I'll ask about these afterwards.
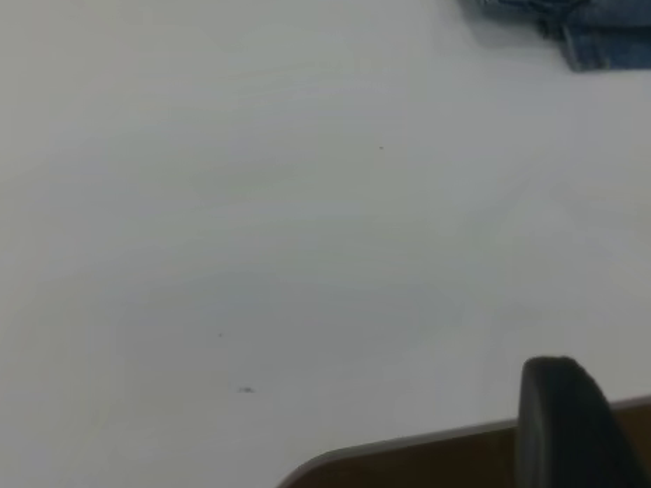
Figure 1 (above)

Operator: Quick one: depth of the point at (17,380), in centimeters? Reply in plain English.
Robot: It's 44.8cm away.
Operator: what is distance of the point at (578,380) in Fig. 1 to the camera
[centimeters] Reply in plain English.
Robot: Looks like 11.8cm.
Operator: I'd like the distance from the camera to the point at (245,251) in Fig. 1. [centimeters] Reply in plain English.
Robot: Close to 48.3cm.
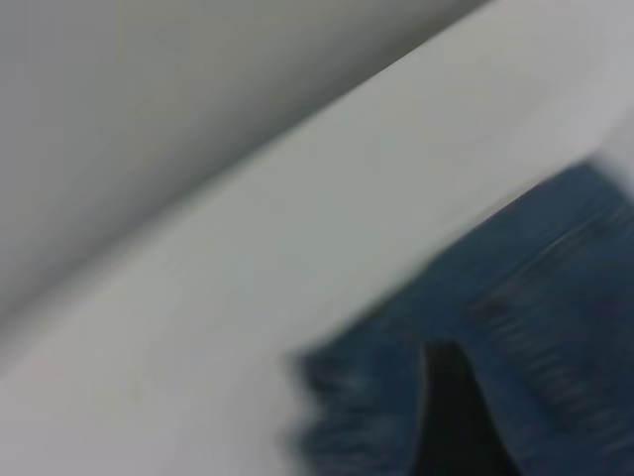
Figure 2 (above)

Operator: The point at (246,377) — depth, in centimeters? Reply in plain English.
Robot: It's roughly 36.4cm from the lens.
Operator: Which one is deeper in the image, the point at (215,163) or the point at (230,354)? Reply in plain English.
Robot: I think the point at (215,163).
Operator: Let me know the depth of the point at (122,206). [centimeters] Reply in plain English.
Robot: Roughly 44.9cm.
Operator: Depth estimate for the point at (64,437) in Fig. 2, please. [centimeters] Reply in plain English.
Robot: That's 35.6cm.
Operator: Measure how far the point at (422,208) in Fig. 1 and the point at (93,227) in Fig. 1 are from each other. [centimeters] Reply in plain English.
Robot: Close to 18.9cm.
